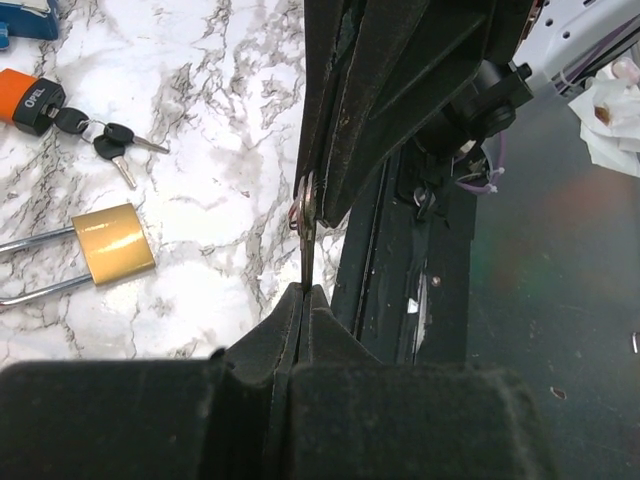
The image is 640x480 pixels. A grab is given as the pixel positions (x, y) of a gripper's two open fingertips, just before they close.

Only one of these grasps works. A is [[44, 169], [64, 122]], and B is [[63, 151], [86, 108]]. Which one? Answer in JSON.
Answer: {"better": "B", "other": "finger_hits_object"}

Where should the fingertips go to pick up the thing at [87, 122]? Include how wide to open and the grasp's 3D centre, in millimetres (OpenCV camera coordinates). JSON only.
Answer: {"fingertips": [[58, 155], [86, 103]], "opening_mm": 56, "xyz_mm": [-211, -98, 328]}

